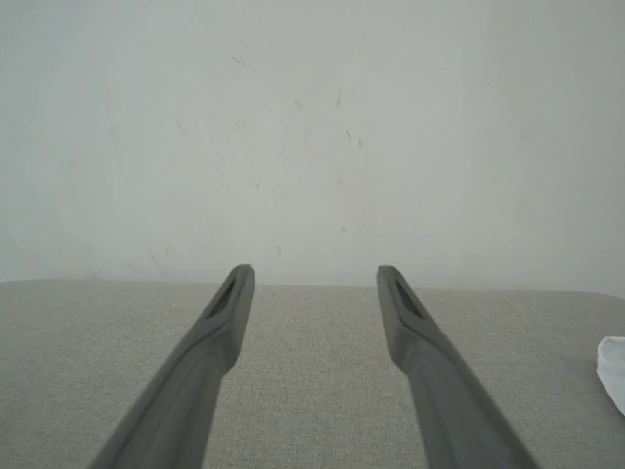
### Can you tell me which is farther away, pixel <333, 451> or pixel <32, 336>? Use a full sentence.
Depth comparison of pixel <333, 451> and pixel <32, 336>: the farther is pixel <32, 336>.

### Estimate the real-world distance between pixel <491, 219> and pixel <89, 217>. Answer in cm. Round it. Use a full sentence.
The vector from pixel <491, 219> to pixel <89, 217> has a length of 81 cm.

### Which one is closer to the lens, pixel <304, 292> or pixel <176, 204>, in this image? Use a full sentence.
Checking pixel <304, 292> against pixel <176, 204>, the one with less depth is pixel <304, 292>.

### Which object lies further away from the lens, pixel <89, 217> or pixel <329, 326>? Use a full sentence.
Of pixel <89, 217> and pixel <329, 326>, the one sitting further away is pixel <89, 217>.

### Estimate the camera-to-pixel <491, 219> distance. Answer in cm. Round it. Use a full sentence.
The camera is separated from pixel <491, 219> by 59 cm.

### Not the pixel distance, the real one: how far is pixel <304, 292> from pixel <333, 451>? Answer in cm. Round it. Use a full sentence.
The straight-line distance between pixel <304, 292> and pixel <333, 451> is 28 cm.

